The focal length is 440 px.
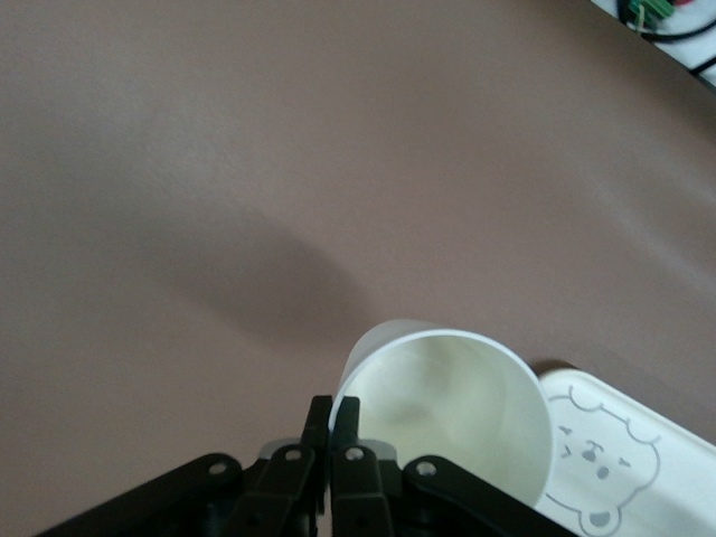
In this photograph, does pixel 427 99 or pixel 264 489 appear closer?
pixel 264 489

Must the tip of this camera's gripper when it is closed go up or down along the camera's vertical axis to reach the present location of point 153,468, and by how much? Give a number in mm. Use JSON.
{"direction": "down", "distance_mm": 78}

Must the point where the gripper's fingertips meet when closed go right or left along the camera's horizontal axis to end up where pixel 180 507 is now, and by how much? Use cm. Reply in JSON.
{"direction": "left", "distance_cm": 3.1}

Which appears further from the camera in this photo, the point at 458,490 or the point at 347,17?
the point at 347,17

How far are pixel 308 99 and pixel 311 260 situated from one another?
0.371ft

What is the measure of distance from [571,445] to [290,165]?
0.936ft

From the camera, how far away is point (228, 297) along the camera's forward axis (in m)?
0.31

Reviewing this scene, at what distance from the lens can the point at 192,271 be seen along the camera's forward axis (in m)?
0.31

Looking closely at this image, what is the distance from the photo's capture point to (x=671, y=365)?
315 millimetres

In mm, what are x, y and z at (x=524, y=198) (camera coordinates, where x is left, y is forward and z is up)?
(-116, 309, 53)

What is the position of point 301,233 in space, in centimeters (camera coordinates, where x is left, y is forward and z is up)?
(4.2, 30.7, 2.8)

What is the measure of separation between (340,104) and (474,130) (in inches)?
3.81

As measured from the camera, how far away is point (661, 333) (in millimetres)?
314

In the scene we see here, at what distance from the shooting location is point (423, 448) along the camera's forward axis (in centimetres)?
19.8

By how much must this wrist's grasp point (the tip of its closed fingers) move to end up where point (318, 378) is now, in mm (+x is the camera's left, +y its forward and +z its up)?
(21, 146, -13)

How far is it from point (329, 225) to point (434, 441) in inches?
6.52

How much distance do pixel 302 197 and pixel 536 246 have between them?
0.560ft

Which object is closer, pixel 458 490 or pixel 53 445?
pixel 458 490

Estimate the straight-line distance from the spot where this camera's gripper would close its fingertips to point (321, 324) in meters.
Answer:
0.15

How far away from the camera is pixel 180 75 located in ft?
0.99

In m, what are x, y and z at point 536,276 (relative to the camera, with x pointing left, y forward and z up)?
(-0.126, 0.311, -0.003)

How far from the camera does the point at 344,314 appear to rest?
30.9 cm

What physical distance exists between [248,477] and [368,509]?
0.04 metres

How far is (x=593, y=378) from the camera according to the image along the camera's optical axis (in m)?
0.31

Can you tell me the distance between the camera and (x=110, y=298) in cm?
30.5
